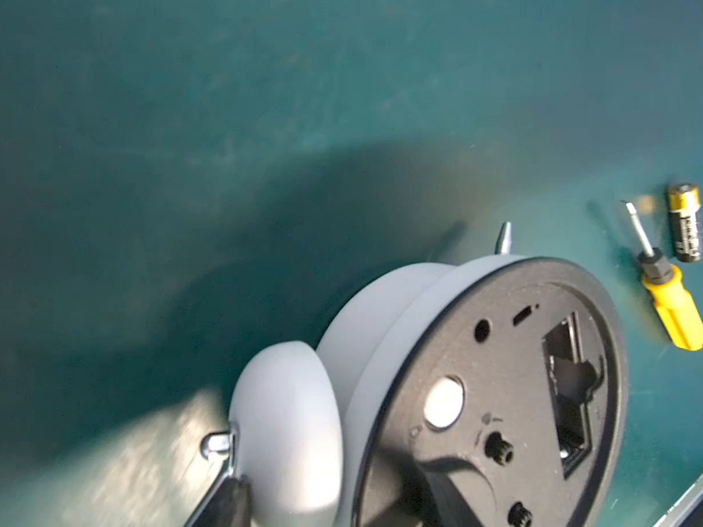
Measured left/right from the fingertips, the battery sits 21.1 cm to the right.
The approach-axis offset between the TCP and the battery is 15.8 cm.
